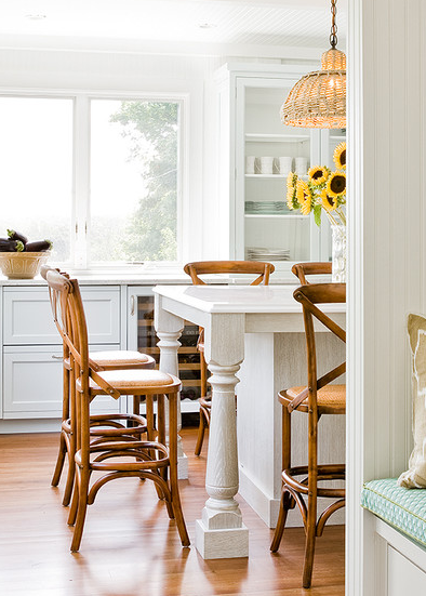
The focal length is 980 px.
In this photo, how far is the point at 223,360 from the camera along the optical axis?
3.44m

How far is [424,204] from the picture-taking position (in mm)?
2325

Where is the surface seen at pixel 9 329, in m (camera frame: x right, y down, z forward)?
(-1.22, 0.19, 5.97)

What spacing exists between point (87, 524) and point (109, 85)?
3.51m

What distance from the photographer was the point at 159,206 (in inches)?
266

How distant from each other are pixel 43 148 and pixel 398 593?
194 inches

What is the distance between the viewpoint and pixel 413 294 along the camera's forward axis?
233 cm

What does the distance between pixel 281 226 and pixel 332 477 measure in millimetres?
3218

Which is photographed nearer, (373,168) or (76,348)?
(373,168)

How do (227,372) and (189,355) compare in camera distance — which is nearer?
(227,372)

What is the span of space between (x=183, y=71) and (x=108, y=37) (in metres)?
0.63

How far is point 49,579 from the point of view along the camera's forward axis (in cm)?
332

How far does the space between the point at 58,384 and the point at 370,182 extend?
161 inches

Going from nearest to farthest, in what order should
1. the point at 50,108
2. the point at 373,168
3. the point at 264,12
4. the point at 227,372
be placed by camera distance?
the point at 373,168 < the point at 227,372 < the point at 264,12 < the point at 50,108

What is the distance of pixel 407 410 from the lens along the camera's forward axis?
2.35m

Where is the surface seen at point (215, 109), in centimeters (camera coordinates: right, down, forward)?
(2, -129, 667)

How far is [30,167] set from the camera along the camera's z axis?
258 inches

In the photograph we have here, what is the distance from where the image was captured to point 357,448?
2.36 m

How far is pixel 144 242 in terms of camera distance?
6725 millimetres

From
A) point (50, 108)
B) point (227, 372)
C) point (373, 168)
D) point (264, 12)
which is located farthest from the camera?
point (50, 108)

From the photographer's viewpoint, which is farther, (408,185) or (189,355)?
(189,355)

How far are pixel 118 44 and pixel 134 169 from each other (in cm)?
84

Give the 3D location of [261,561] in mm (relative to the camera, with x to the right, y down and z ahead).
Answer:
(173, 936, 3506)
